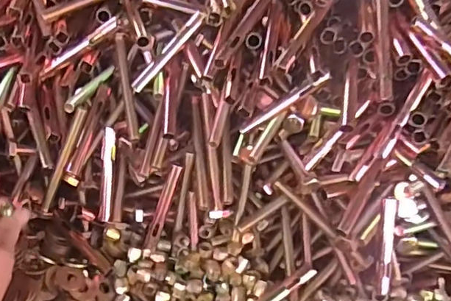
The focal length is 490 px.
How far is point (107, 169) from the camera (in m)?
0.421
